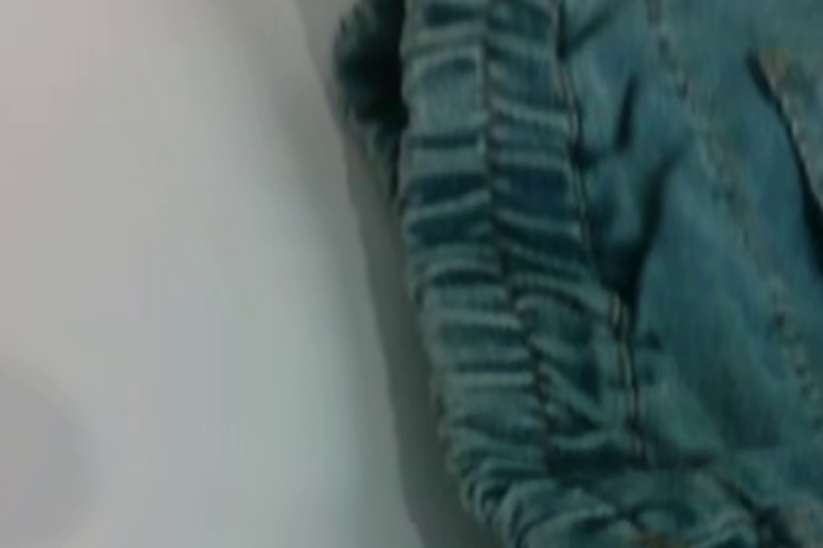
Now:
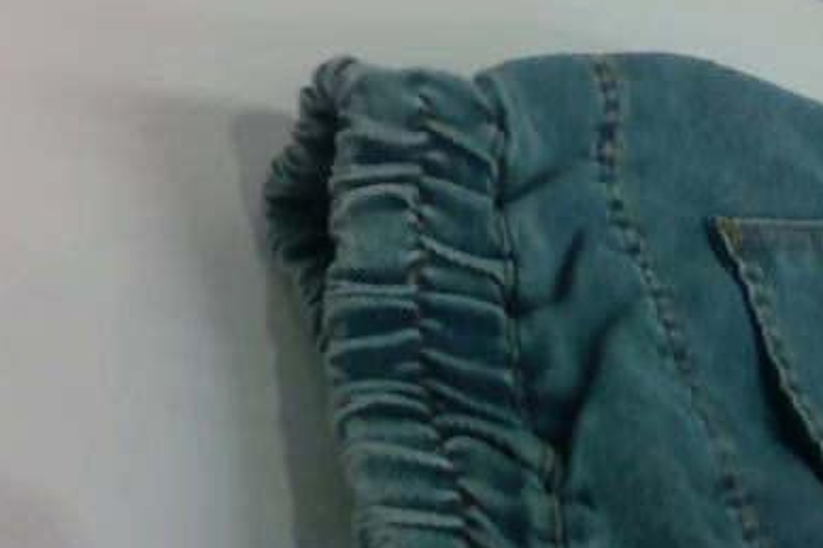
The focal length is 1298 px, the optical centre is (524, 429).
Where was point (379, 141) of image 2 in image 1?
[447, 3]
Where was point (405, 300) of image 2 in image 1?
[475, 163]
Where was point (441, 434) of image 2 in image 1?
[511, 294]
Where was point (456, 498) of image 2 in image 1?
[526, 355]
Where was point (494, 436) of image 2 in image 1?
[562, 291]
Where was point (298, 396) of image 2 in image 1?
[376, 255]
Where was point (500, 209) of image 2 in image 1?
[563, 59]
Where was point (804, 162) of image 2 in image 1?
out of view
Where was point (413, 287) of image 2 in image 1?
[483, 149]
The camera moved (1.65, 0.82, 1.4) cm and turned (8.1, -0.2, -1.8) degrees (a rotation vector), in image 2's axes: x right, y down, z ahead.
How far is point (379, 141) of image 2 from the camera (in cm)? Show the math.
Same point in image 1: (447, 3)
Lens distortion: small
Corrected for the turn = (447, 3) rotated by (-8.1, 0.2, 1.8) degrees = (464, 197)
Parallax in x = 464 - 379 = 85 px
Pixels from centre = 464 - 524 = -60 px
Depth = (focal length * move right - pixels from centre * move ahead) / parallax = (1298 * 1.65 - (-60) * 1.4) / 85 = (2141.7 - (-84)) / 85 = 2225.7 / 85 = 26.2 cm
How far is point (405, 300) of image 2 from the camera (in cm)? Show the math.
Same point in image 1: (475, 163)
Lens distortion: small
Corrected for the turn = (475, 163) rotated by (-8.1, 0.2, 1.8) degrees = (486, 349)
Parallax in x = 486 - 405 = 81 px
Pixels from centre = 486 - 524 = -38 px
Depth = (focal length * move right - pixels from centre * move ahead) / parallax = (1298 * 1.65 - (-38) * 1.4) / 81 = (2141.7 - (-53.2)) / 81 = 2194.9 / 81 = 27.1 cm
